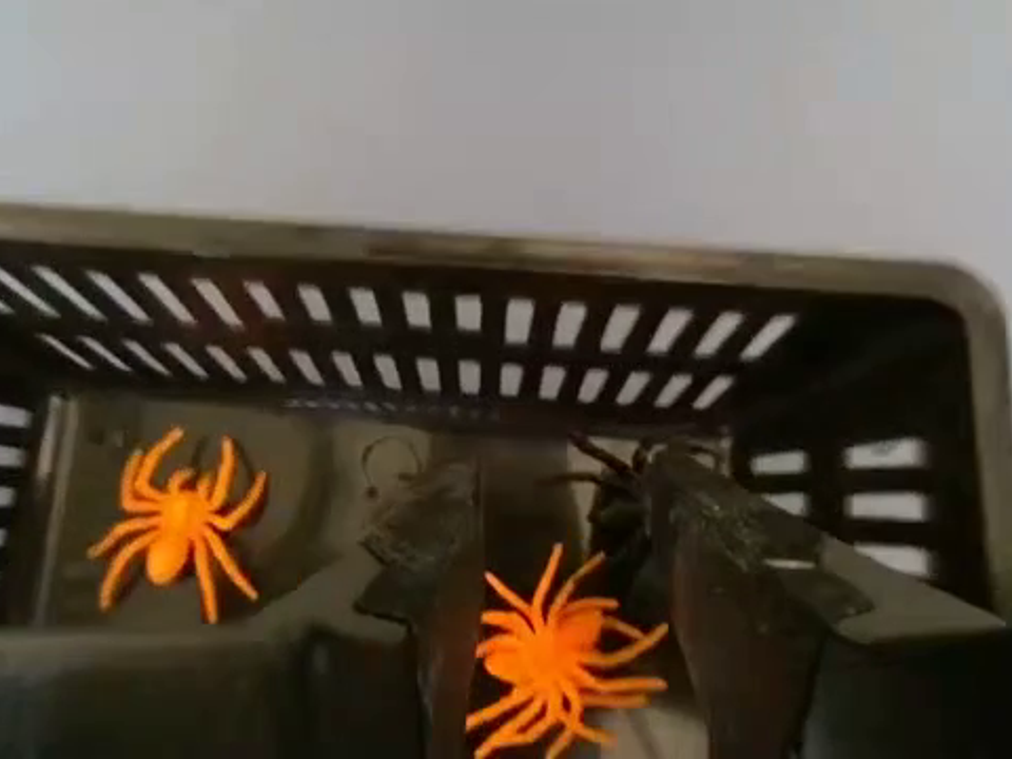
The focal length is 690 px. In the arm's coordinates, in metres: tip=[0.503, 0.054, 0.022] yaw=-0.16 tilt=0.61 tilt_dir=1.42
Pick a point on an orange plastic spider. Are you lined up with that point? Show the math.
Orange plastic spider: pixel (551, 648)
Where the gripper would land if lowered straight down: (557, 503)
Error right in the picture ~ -0.001 m
Error up in the picture ~ -0.024 m
Picture right, in the arm's axes = (cos(yaw), sin(yaw)) = (cos(-0.16), sin(-0.16)) = (0.987, -0.159)
Picture up, in the arm's axes = (-sin(yaw), cos(yaw)) = (0.159, 0.987)
Move = error right * picture right + error up * picture up = -0.001 * (0.987, -0.159) + (-0.024) * (0.159, 0.987) = (-0.005, -0.024) m
New position = tip + move = (0.503, 0.054) + (-0.005, -0.024) = (0.498, 0.030) m
Length of the move = sqrt((-0.005)**2 + (-0.024)**2) = 0.025 m
Lined up (within 0.02 m)? 0.025 >= 0.02, so no
